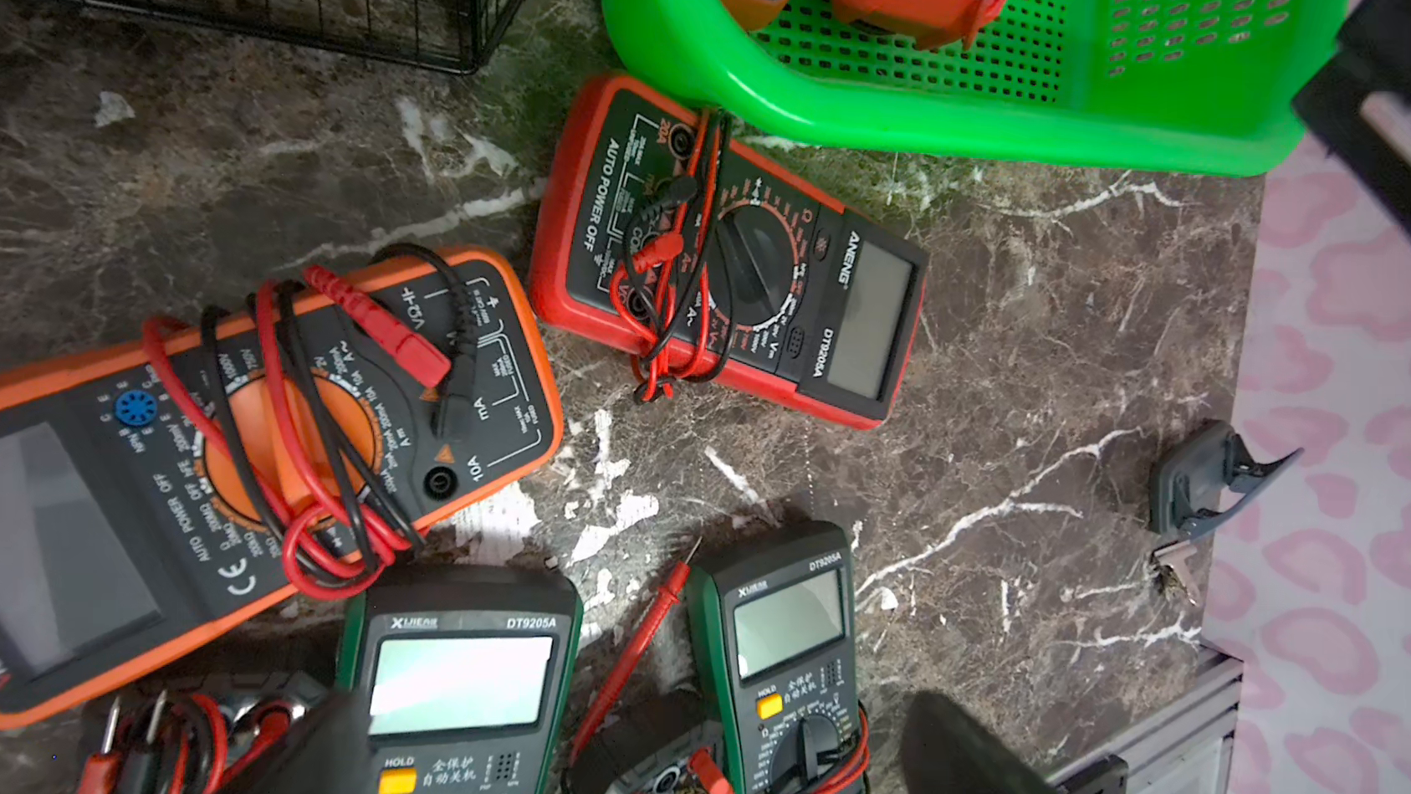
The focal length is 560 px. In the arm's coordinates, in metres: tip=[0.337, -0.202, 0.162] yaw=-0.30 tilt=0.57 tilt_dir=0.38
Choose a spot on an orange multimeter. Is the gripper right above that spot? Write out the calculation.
Orange multimeter: pixel (66, 546)
Spot straight below the gripper: (472, 495)
Offset right in the picture ≈ -0.108 m
Offset up in the picture ≈ 0.011 m (as if seen from straight overhead; perspective puts the point's pixel below the landing spot)
Picture right, in the arm's axes = (cos(yaw), sin(yaw)) = (cos(-0.30), sin(-0.30)) = (0.955, -0.296)
Picture up, in the arm's axes = (-sin(yaw), cos(yaw)) = (0.296, 0.955)
Move = offset right × picture right + offset up × picture up = -0.108 × (0.955, -0.296) + 0.011 × (0.296, 0.955) = (-0.100, 0.042) m
Target = tip + move = (0.337, -0.202) + (-0.100, 0.042) = (0.237, -0.160) m
Length of the move = √((-0.100)² + 0.042²) = 0.108 m
Lined up (within 0.02 m)? 0.108 ≥ 0.02, so no
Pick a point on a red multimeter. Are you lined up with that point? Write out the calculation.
Red multimeter: pixel (819, 320)
Spot straight below the gripper: (472, 495)
Offset right in the picture ≈ 0.142 m
Offset up in the picture ≈ 0.065 m
Picture right, in the arm's axes = (cos(yaw), sin(yaw)) = (cos(-0.30), sin(-0.30)) = (0.955, -0.296)
Picture up, in the arm's axes = (-sin(yaw), cos(yaw)) = (0.296, 0.955)
Move = offset right × picture right + offset up × picture up = 0.142 × (0.955, -0.296) + 0.065 × (0.296, 0.955) = (0.155, 0.020) m
Target = tip + move = (0.337, -0.202) + (0.155, 0.020) = (0.492, -0.182) m
Length of the move = √(0.155² + 0.020²) = 0.156 m
Lined up (within 0.02 m)? 0.156 ≥ 0.02, so no
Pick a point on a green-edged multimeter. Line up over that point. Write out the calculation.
Green-edged multimeter: pixel (457, 662)
Spot straight below the gripper: (472, 495)
Offset right in the picture ≈ -0.012 m
Offset up in the picture ≈ -0.051 m
Picture right, in the arm's axes = (cos(yaw), sin(yaw)) = (cos(-0.30), sin(-0.30)) = (0.955, -0.296)
Picture up, in the arm's axes = (-sin(yaw), cos(yaw)) = (0.296, 0.955)
Move = offset right × picture right + offset up × picture up = -0.012 × (0.955, -0.296) + (-0.051) × (0.296, 0.955) = (-0.027, -0.045) m
Target = tip + move = (0.337, -0.202) + (-0.027, -0.045) = (0.310, -0.247) m
Length of the move = √((-0.027)² + (-0.045)²) = 0.052 m
Lined up already (within 0.02 m)? 0.052 ≥ 0.02, so no
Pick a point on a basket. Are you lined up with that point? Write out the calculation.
Basket: pixel (1153, 44)
Spot straight below the gripper: (472, 495)
Offset right in the picture ≈ 0.361 m
Offset up in the picture ≈ 0.205 m
Picture right, in the arm's axes = (cos(yaw), sin(yaw)) = (cos(-0.30), sin(-0.30)) = (0.955, -0.296)
Picture up, in the arm's axes = (-sin(yaw), cos(yaw)) = (0.296, 0.955)
Move = offset right × picture right + offset up × picture up = 0.361 × (0.955, -0.296) + 0.205 × (0.296, 0.955) = (0.405, 0.089) m
Target = tip + move = (0.337, -0.202) + (0.405, 0.089) = (0.742, -0.113) m
Length of the move = √(0.405² + 0.089²) = 0.415 m
Lined up (within 0.02 m)? 0.415 ≥ 0.02, so no
